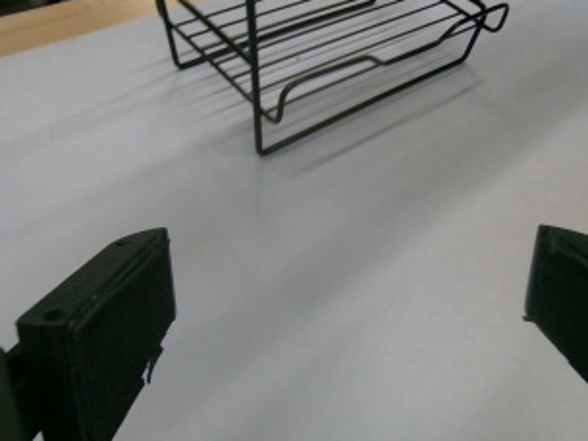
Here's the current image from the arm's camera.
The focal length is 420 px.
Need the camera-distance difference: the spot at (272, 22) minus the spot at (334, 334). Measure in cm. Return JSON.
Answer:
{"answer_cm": 16.0}
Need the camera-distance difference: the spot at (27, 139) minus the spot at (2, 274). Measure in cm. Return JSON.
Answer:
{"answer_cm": 5.4}
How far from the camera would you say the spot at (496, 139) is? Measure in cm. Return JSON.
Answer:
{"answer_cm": 27.7}
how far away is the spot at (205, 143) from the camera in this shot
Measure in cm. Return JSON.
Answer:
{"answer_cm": 26.2}
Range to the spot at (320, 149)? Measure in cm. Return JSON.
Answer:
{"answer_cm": 26.4}
